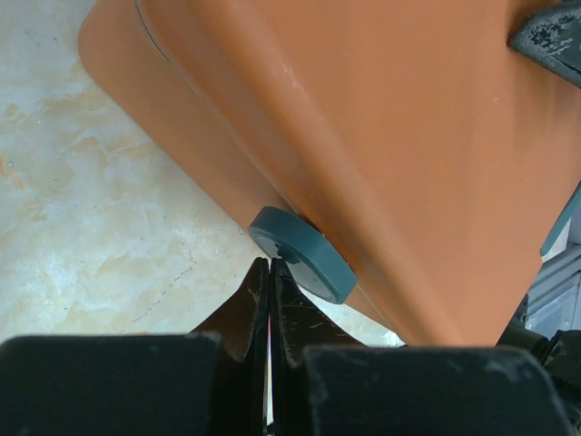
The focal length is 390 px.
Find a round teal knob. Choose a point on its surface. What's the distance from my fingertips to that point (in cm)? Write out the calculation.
Where the fingertips would meet: pixel (269, 269), depth: about 14.9 cm
Round teal knob: pixel (290, 241), depth: about 12.3 cm
Ahead = object depth - fingertip depth = 12.3 - 14.9 = -2.6 cm
Right of the fingertips: about 0.7 cm
Down from the fingertips: about -1.2 cm
Straight-line distance = sqrt(ahead^2 + right^2 + down^2) = sqrt((-2.6)^2 + 0.7^2 + (-1.2)^2) = 2.9 cm
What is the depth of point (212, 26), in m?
0.080
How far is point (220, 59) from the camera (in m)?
0.086
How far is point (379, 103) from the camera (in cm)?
10.6
